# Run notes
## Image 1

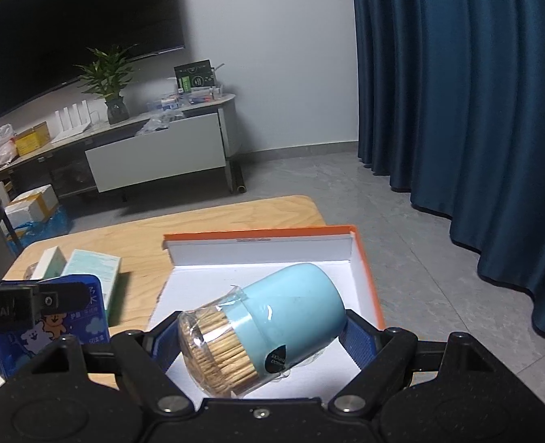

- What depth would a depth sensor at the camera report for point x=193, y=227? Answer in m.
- 0.471 m or so.
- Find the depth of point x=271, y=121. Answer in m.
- Depth: 1.705 m.
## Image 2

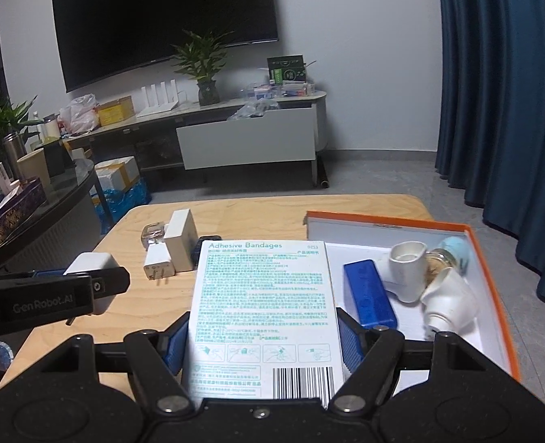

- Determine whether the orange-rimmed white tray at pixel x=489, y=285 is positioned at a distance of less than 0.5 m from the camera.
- yes
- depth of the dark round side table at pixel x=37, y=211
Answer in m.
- Somewhere near 0.533 m.
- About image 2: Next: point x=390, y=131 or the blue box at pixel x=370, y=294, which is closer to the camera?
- It's the blue box at pixel x=370, y=294.
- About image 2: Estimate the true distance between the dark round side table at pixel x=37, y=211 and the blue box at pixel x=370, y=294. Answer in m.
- Straight line: 0.685 m.
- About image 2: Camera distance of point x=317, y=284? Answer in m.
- About 0.137 m from the camera.
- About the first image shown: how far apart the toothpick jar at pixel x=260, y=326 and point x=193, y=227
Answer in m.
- 0.387 m or so.
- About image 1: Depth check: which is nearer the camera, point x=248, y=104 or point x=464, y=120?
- Point x=464, y=120 is nearer.
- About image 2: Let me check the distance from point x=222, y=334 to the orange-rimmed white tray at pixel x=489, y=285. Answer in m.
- Roughly 0.296 m in a straight line.
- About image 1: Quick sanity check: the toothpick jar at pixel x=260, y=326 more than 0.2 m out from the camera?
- no
